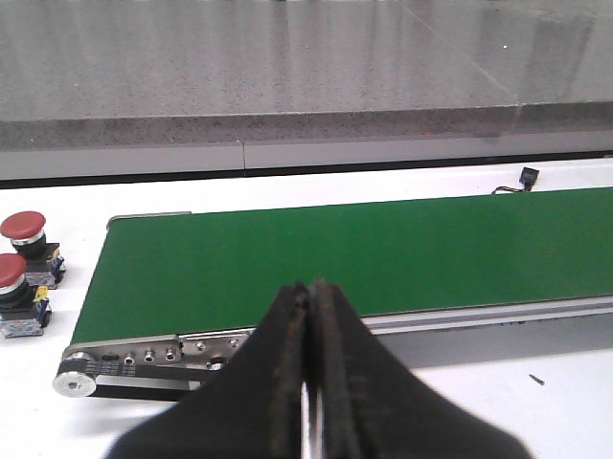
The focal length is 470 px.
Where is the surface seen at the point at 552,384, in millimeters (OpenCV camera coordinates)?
(206, 149, 399)

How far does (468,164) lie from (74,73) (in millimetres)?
597

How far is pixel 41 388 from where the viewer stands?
1.260 ft

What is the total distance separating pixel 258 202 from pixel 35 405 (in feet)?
1.05

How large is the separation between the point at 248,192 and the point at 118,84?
0.808ft

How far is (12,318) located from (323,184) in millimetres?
383

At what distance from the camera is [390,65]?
76.3 cm

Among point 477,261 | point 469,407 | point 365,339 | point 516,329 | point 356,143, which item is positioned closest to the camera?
point 365,339

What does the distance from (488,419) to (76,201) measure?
1.701 feet

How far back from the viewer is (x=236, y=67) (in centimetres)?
73.7

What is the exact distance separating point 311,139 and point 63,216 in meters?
0.32

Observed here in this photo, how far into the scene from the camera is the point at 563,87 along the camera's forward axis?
27.19 inches

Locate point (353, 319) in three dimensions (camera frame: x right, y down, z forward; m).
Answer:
(0.009, 0.023, 0.095)

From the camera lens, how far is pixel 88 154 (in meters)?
0.61

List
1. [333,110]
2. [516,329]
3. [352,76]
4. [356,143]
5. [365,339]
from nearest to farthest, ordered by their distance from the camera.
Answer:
[365,339] → [516,329] → [333,110] → [356,143] → [352,76]

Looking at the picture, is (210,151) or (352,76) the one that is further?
(352,76)

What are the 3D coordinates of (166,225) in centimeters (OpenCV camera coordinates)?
(-13.5, 1.6, 45.1)

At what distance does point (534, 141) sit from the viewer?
68.8 centimetres

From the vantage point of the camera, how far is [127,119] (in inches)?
22.82

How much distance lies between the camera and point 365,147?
2.162ft

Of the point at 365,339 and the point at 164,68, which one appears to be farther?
the point at 164,68

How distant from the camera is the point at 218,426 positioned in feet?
0.20
